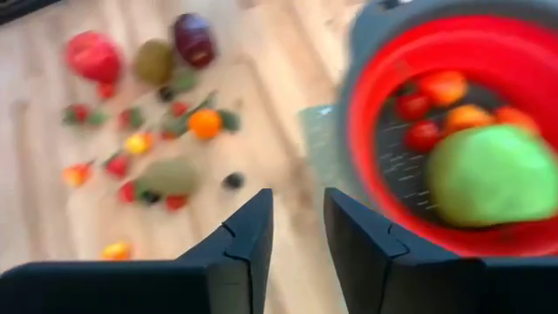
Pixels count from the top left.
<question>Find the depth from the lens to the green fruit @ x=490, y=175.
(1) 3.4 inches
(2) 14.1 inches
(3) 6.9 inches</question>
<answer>3</answer>
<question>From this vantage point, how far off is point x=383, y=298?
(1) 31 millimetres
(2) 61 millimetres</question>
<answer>2</answer>
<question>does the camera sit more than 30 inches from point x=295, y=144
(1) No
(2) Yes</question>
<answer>1</answer>
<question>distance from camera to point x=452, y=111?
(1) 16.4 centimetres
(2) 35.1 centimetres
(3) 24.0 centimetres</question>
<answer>3</answer>
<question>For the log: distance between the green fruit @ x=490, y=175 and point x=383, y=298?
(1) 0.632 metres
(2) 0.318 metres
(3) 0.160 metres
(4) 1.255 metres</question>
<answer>3</answer>
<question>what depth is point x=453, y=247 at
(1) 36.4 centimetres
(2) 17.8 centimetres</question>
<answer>2</answer>
